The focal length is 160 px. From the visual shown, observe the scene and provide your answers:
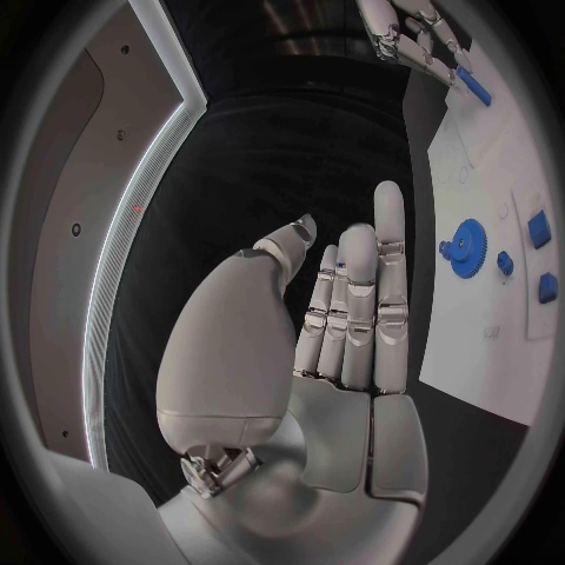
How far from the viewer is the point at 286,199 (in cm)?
63.0

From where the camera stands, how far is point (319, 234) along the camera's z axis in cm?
57.1

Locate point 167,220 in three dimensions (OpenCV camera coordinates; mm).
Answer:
(-708, -306, 789)

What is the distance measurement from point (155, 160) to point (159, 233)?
22.78 inches

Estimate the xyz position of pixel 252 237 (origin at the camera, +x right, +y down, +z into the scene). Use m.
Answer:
(-0.130, -0.150, 0.627)

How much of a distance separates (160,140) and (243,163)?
0.869 meters

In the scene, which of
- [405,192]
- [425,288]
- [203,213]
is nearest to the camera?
[425,288]

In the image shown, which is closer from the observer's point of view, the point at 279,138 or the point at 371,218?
the point at 371,218

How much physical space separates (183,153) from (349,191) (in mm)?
1231

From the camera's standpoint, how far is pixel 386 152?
0.588 meters

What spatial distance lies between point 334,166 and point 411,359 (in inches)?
25.82

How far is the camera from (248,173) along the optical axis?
27.96 inches

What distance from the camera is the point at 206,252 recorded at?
26.17 inches

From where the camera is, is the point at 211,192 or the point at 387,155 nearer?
the point at 387,155

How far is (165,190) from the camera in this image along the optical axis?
34.73 inches

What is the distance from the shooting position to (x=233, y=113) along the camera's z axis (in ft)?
2.999

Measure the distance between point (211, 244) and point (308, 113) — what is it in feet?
2.683

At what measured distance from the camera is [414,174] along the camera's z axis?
1.091 feet

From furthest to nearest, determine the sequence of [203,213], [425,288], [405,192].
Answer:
1. [203,213]
2. [405,192]
3. [425,288]

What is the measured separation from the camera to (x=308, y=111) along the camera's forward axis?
74.5cm

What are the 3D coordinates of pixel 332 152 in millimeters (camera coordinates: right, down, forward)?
(223, -494, 640)

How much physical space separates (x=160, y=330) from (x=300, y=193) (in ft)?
2.742

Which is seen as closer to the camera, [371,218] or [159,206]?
[371,218]
